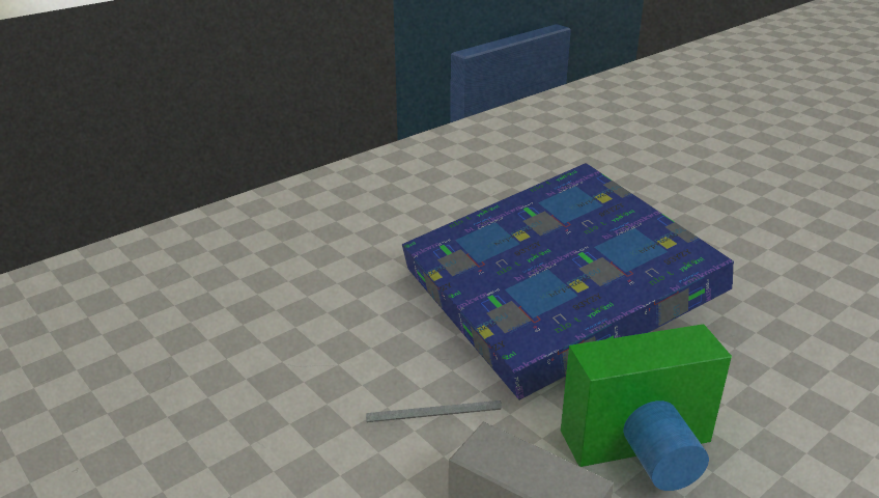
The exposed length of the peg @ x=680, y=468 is 3.3cm.
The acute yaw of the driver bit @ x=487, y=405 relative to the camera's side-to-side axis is 8°.
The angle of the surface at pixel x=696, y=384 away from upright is 0°.
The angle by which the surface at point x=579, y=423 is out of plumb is 0°.
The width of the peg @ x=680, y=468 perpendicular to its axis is 3.1cm.
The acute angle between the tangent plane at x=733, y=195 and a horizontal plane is 0°.
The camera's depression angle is 32°.
